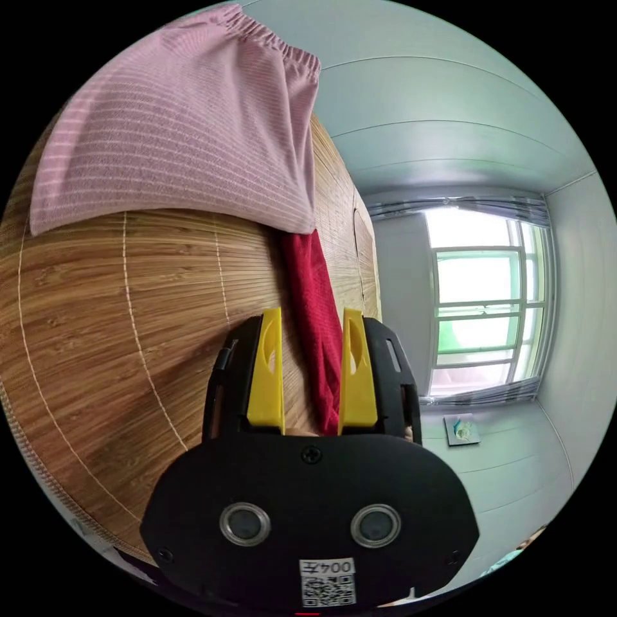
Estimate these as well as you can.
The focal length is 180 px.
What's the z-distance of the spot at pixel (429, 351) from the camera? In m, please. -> 2.281 m
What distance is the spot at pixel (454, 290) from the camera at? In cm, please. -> 206.5 cm
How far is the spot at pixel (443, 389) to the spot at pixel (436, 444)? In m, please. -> 0.953 m
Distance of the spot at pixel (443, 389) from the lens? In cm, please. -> 238.0 cm
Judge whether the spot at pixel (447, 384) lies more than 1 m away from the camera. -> Yep
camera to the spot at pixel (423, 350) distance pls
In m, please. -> 2.316 m
